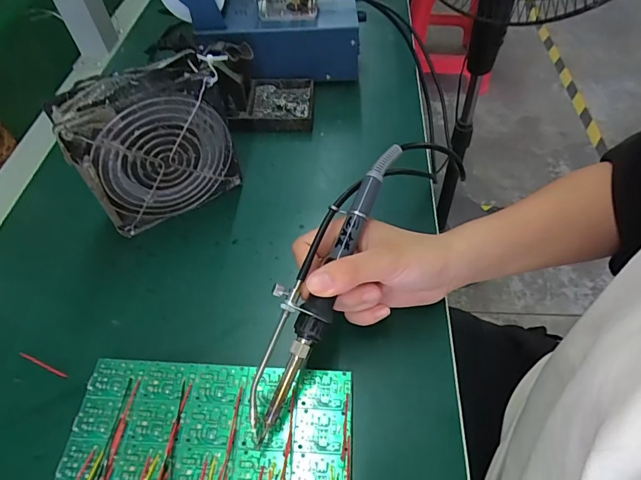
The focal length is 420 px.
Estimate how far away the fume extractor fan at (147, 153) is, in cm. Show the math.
Edges: (56, 138), (249, 55)
Real span across the line of sight ≈ 17.7 cm
Span in pixels = √((249 - 56)² + (138 - 55)²) = 210 px
Distance = focal length × real span / span in pixels = 420 × 17.7 / 210 = 35.4 cm
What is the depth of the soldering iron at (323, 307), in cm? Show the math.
Edges: (380, 155), (259, 443)
Real span across the line of sight ≈ 20.7 cm
Span in pixels = √((380 - 259)² + (443 - 155)²) = 312 px
Distance = focal length × real span / span in pixels = 420 × 20.7 / 312 = 27.9 cm
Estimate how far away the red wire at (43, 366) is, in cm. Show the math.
Edges: (20, 352), (67, 377)
Real span across the line of sight ≈ 3.9 cm
Span in pixels = √((67 - 20)² + (377 - 352)²) = 53 px
Distance = focal length × real span / span in pixels = 420 × 3.9 / 53 = 30.9 cm
